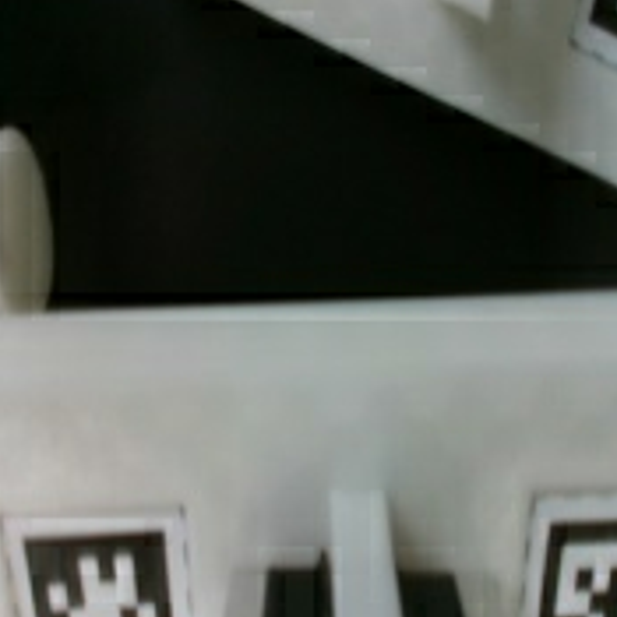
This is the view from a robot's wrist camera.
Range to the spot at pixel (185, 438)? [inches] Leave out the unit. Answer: 2.7
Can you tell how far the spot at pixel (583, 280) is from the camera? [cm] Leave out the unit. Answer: 12.8
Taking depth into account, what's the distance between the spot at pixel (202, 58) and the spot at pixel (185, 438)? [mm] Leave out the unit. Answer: 68
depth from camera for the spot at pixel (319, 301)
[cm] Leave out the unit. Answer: 13.2
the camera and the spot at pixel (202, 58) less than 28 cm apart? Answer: Yes
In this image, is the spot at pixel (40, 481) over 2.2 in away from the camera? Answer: Yes
